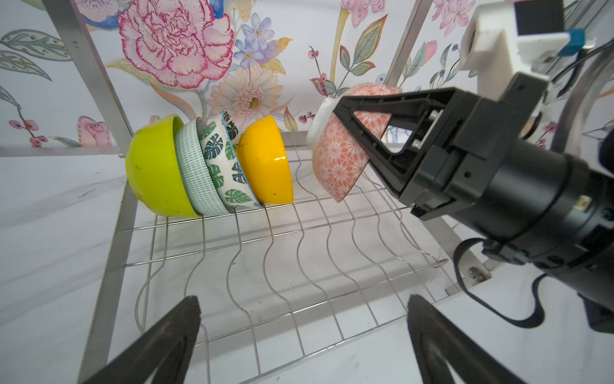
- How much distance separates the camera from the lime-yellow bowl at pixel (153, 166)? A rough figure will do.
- 8 inches.
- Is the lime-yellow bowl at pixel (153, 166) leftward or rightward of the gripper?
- Left.
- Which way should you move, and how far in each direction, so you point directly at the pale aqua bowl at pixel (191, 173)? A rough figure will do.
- Left 4 inches, then up 0 inches.
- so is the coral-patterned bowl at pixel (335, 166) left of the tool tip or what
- No.
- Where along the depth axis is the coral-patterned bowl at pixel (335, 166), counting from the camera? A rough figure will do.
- 7 inches.
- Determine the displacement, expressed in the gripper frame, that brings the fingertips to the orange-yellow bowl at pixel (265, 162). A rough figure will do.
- Left 2 inches, then up 0 inches, then forward 6 inches.
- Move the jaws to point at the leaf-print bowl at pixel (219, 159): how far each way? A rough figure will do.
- Left 3 inches, then up 1 inch.
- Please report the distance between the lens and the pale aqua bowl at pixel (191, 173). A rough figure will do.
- 8 inches.
